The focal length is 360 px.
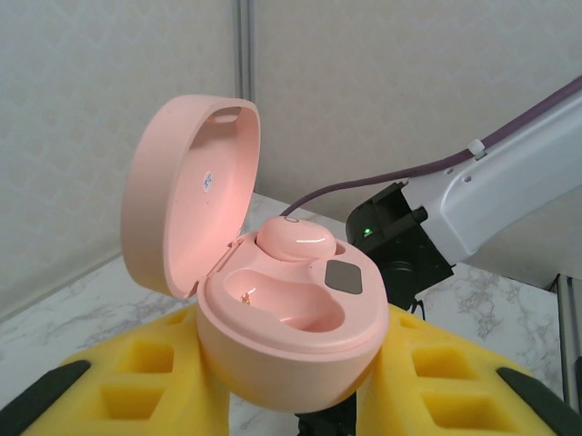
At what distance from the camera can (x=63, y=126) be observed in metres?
0.526

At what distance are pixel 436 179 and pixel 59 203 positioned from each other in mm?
561

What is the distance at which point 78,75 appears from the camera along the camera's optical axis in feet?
1.713

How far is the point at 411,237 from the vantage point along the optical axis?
0.809 feet

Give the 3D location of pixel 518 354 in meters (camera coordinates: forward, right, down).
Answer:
(0.499, 0.327, 0.196)

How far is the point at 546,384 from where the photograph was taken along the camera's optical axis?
0.460 meters

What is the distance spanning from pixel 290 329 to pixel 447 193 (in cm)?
21.5

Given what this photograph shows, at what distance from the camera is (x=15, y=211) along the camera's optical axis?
0.507m

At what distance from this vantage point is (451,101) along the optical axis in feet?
2.091

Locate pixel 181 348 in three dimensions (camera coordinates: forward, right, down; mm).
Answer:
(66, -20, 25)

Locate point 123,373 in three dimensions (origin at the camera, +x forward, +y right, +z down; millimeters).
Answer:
(58, -27, 26)

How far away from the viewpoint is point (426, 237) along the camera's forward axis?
0.246 meters

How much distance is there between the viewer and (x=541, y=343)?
0.519m

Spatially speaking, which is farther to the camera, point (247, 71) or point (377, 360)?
point (247, 71)

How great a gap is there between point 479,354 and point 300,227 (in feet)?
0.157

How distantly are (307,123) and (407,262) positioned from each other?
2.017ft

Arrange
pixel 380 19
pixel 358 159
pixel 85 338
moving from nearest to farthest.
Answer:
1. pixel 85 338
2. pixel 380 19
3. pixel 358 159

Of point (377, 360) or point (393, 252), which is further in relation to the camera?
point (393, 252)

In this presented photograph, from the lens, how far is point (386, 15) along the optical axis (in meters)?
0.635

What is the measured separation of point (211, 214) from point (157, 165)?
0.040 metres

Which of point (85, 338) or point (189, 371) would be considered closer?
point (189, 371)

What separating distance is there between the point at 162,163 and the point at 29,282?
25.55 inches

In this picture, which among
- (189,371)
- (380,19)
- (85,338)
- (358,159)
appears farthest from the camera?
(358,159)
